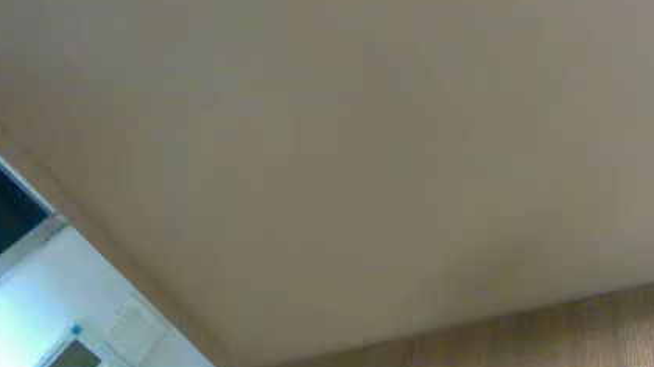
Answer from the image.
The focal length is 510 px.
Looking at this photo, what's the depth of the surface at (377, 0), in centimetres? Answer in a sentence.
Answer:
The depth of the surface at (377, 0) is 45.6 cm.
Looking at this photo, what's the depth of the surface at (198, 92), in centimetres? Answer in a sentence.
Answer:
The depth of the surface at (198, 92) is 59.2 cm.
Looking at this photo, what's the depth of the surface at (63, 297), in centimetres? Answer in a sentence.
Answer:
The depth of the surface at (63, 297) is 75.1 cm.
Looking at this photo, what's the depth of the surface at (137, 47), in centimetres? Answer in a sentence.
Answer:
The depth of the surface at (137, 47) is 59.4 cm.
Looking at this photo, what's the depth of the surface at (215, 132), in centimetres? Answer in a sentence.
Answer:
The depth of the surface at (215, 132) is 61.4 cm.
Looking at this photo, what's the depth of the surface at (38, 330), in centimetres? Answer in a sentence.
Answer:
The depth of the surface at (38, 330) is 71.0 cm.
